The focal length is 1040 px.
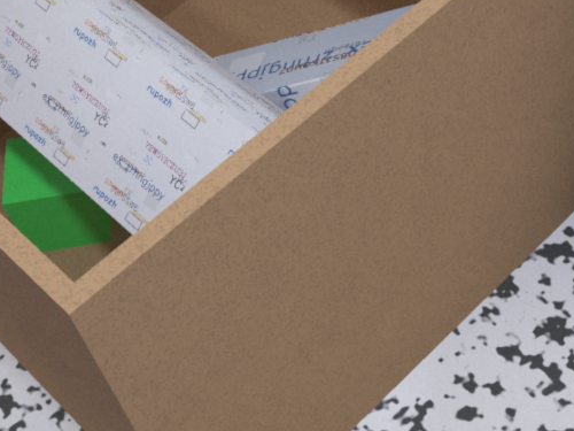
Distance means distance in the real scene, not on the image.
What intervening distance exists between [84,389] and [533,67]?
21.7cm

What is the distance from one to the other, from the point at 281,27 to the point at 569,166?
229 mm

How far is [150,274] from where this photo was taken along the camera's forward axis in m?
0.31

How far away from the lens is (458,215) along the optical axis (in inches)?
17.66

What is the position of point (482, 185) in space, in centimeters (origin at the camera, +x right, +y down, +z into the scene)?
(8.4, -1.3, 45.0)

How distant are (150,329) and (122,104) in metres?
0.16

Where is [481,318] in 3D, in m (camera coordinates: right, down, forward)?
(0.098, 0.052, 0.524)

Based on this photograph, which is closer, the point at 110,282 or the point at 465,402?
the point at 110,282

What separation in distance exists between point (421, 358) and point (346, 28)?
169mm

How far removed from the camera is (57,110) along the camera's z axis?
0.48 meters

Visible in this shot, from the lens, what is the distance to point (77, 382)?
1.281 ft

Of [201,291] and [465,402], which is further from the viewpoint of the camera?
[465,402]

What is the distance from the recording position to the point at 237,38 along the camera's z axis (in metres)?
0.66

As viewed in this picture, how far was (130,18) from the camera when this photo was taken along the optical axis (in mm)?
499

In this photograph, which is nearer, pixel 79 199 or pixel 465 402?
pixel 465 402

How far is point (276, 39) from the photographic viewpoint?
2.162 ft

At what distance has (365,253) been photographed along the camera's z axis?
15.91 inches
